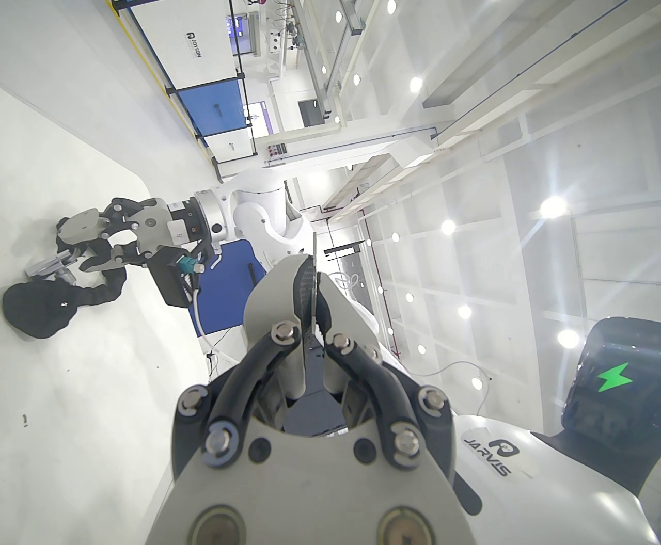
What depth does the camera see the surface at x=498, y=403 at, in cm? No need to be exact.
~363 cm
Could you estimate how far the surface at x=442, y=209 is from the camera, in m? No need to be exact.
~3.90 m
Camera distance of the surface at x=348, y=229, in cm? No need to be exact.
~658 cm
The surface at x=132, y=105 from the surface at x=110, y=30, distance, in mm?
~674 mm
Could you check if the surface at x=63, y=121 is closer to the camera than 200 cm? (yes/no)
yes
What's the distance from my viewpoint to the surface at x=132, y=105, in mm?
~2095 mm
